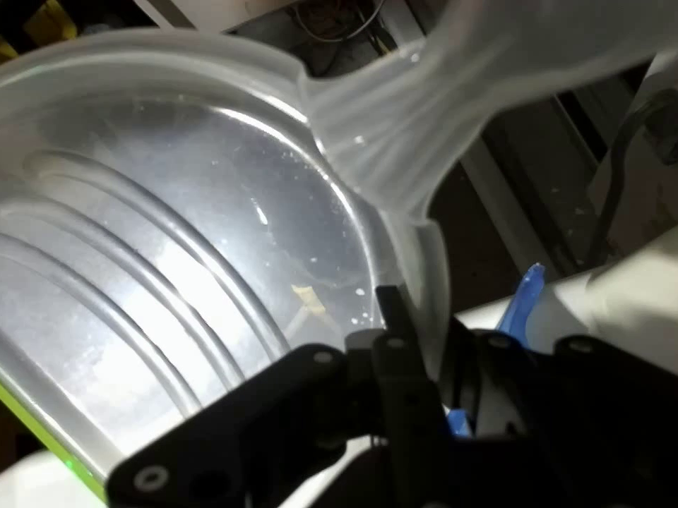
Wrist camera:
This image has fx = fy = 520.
Input: Could you estimate how far the surface at (x=103, y=329) is from the camera? Say it as you would aloud.
Output: eight inches
Input: Could you estimate how far the surface at (x=427, y=347) is from the camera? Say it as you would aloud.
Output: six inches
Input: Could you estimate how far the surface at (x=483, y=224) is from the camera? Say it as you would aloud.
Output: forty-five inches
Input: Could you estimate how far the surface at (x=450, y=211) is from the camera? Say it as you would aloud.
Output: forty-six inches
Input: Could you estimate how far the surface at (x=26, y=288) is from the camera? Say it as you would aloud.
Output: eight inches
Input: Could you estimate how far the surface at (x=200, y=247) is from the camera? Say it as you would aloud.
Output: eight inches
Input: Taking depth into account, what's the distance between the surface at (x=483, y=224) and the surface at (x=427, y=347)? Say it as you would aloud.
Output: forty-one inches
Input: Find the real distance, not the image one, between the surface at (x=366, y=248) and the surface at (x=103, y=329). Say it as you would aloud.
Output: four inches
